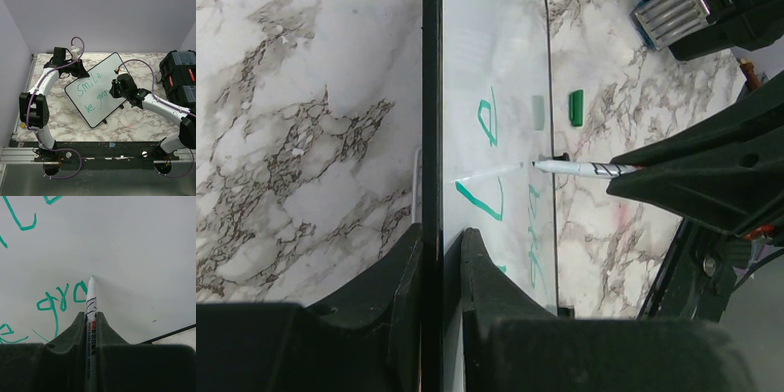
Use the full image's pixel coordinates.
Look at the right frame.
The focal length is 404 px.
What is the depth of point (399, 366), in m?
0.08
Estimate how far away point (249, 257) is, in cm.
27.7
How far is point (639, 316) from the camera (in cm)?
48.6
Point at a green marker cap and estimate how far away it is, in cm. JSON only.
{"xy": [575, 108], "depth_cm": 45.5}
